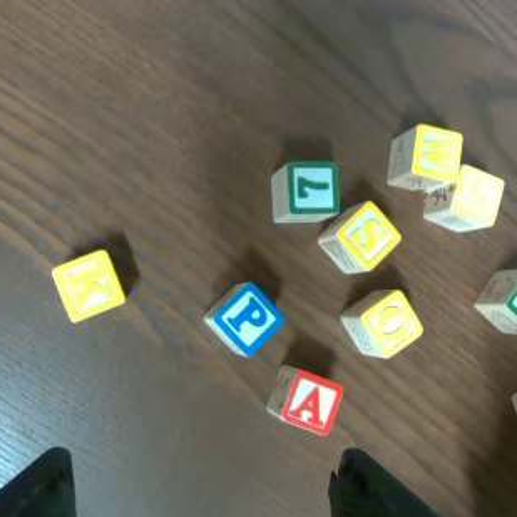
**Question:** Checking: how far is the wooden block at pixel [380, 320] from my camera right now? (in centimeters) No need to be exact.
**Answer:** roughly 31 cm

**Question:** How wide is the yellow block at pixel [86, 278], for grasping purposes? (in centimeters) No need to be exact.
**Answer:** roughly 3 cm

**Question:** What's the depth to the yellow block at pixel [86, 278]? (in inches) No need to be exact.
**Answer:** roughly 11 in

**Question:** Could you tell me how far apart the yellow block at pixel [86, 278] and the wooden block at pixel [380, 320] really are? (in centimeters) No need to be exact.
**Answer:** roughly 16 cm

